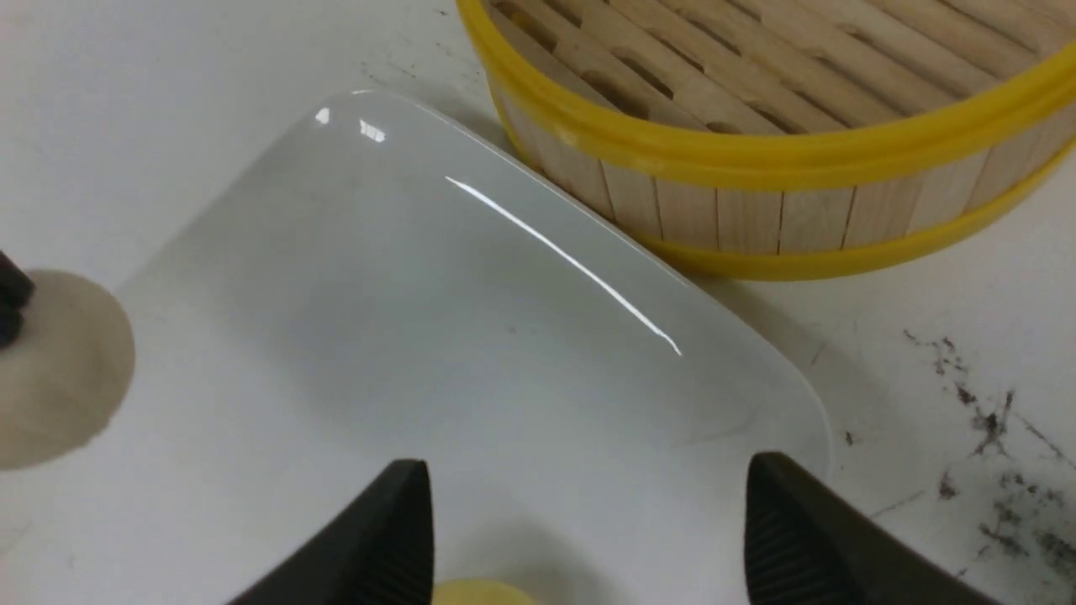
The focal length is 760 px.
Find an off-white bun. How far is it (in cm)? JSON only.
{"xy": [69, 360], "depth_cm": 19.1}
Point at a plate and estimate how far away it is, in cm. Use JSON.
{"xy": [398, 309], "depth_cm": 28.6}
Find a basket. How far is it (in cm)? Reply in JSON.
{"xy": [801, 137], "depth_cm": 20.8}
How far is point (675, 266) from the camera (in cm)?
26.6
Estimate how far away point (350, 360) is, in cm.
28.0
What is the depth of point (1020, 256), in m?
0.249
